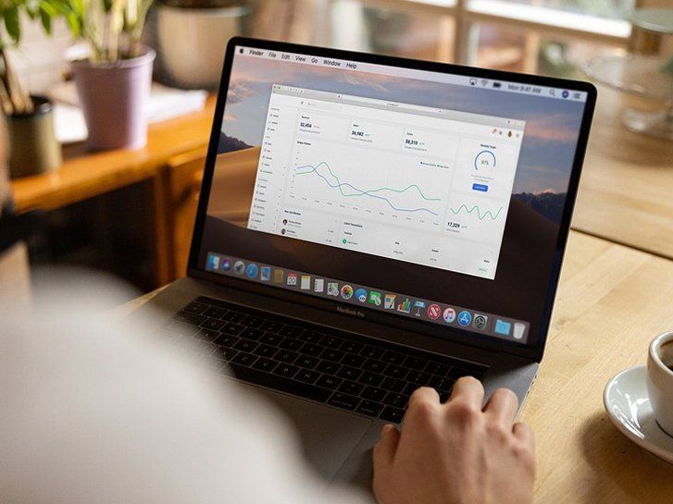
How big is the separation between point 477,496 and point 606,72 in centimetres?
117

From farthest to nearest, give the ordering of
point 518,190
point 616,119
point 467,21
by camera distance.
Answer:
point 467,21, point 616,119, point 518,190

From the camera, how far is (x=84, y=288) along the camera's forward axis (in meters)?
0.90

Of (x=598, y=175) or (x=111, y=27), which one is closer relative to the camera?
(x=598, y=175)

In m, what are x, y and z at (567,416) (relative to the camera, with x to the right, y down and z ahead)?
(0.23, 0.16, 0.83)

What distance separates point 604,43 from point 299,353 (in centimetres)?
171

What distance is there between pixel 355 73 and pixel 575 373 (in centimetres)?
42

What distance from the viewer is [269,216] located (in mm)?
996

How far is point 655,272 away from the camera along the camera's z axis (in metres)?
1.12

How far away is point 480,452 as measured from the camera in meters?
0.68

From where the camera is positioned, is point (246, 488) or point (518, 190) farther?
point (518, 190)

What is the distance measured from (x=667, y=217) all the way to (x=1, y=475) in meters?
1.12

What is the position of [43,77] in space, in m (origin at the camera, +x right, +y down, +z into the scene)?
(-0.79, -0.47, 2.27)

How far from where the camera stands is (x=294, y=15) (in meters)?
2.68

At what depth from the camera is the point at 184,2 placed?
2251mm

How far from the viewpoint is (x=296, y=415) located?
2.67ft

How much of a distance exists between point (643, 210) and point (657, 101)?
562 mm

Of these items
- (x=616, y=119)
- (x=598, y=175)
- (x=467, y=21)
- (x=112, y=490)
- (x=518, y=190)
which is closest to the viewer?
(x=112, y=490)

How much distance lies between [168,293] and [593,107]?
54cm

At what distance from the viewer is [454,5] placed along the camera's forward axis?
255 cm

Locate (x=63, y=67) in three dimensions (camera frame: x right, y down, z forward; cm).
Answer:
(-75, -51, 230)

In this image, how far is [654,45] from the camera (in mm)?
2009
